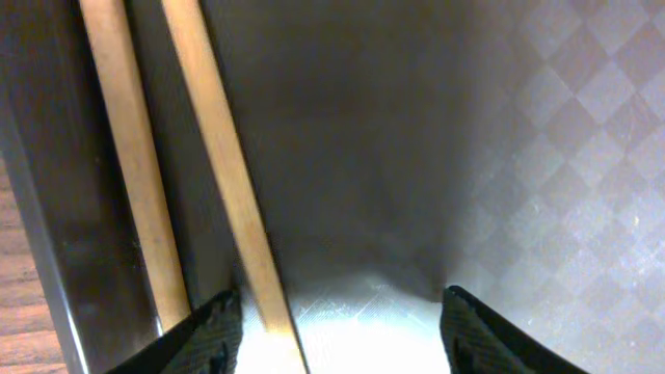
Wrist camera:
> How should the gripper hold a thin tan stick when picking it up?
Gently, across its narrow width.
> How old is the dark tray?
The photo can't show how old the tray is.
> Give the 3D distance separating pixel <145, 342> and the spot located at <234, 177>. Roughly is fine.
54 mm
> What depth does the camera see the spot located at <234, 177> at? Roughly is fine.
84 mm
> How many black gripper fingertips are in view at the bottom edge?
Two.
